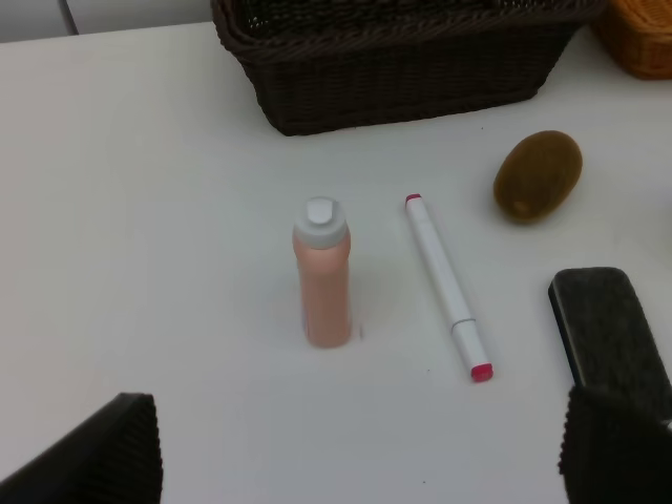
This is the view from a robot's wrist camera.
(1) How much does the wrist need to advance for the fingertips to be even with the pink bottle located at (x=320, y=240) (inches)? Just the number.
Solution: 8.7
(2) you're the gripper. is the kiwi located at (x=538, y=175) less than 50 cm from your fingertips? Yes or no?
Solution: yes
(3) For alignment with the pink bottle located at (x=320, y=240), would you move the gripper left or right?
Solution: left
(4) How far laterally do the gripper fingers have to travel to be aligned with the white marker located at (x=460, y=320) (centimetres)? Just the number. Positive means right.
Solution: 7.8
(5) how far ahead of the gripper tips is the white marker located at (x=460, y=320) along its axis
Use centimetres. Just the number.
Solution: 27.2
